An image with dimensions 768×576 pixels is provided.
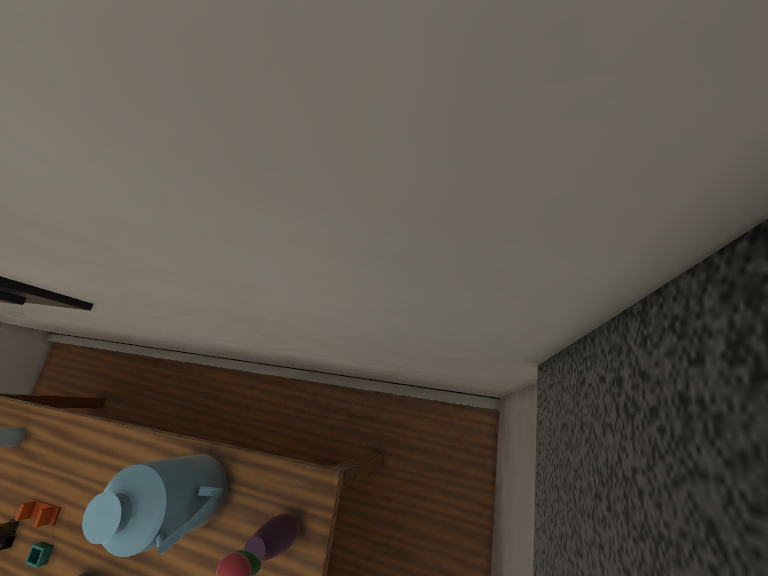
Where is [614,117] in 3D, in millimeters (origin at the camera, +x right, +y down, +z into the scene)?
(75, -56, 116)

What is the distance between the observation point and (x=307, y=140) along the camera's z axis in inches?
5.89

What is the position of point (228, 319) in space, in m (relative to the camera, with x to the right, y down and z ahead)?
(-0.289, 0.059, 0.662)

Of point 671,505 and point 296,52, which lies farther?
point 671,505

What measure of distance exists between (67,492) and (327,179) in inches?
69.33

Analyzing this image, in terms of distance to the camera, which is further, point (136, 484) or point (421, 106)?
point (136, 484)

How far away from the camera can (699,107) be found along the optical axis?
4.25 inches

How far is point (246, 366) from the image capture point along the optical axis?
204.3cm

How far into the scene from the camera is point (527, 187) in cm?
15.7

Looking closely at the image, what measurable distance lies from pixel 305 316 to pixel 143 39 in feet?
1.393

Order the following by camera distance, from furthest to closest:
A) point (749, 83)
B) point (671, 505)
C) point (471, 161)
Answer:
point (671, 505), point (471, 161), point (749, 83)

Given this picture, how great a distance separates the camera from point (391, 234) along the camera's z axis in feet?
0.728

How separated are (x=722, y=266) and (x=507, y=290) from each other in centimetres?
12.9

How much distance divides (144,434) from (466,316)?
1.418 metres

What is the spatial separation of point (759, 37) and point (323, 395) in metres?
2.025

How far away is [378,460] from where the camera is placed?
1723 mm

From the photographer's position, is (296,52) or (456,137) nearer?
(296,52)

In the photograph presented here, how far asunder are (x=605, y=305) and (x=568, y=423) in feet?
0.653

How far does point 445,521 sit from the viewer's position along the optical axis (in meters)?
1.646

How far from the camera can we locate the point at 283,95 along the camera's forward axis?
0.128 meters

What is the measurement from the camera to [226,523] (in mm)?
1136

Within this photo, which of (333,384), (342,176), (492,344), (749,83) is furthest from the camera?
(333,384)

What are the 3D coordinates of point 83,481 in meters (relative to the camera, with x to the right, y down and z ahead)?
(-1.086, 0.699, 1.285)
